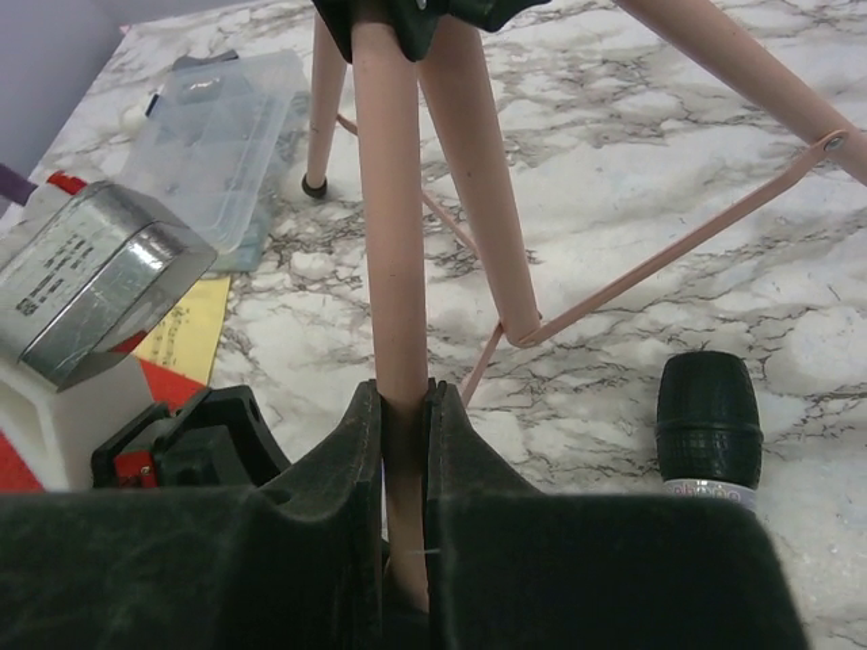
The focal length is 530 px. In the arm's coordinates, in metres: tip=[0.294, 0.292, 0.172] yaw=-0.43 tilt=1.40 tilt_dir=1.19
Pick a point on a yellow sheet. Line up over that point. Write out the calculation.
Yellow sheet: at (182, 344)
Going straight down, the gripper lands at: (416, 398)
Error right in the picture: about -0.233 m
Error up in the picture: about 0.129 m
Picture right, in the arm's axes = (cos(yaw), sin(yaw)) = (cos(-0.43), sin(-0.43)) = (0.909, -0.417)
Picture up, in the arm's axes = (-sin(yaw), cos(yaw)) = (0.417, 0.909)
Move = error right * picture right + error up * picture up = -0.233 * (0.909, -0.417) + 0.129 * (0.417, 0.909) = (-0.158, 0.214) m
New position = tip + move = (0.294, 0.292) + (-0.158, 0.214) = (0.136, 0.506) m
Distance to move = sqrt((-0.158)^2 + 0.214^2) = 0.266 m
Already lined up (within 0.02 m)? 0.266 >= 0.02, so no
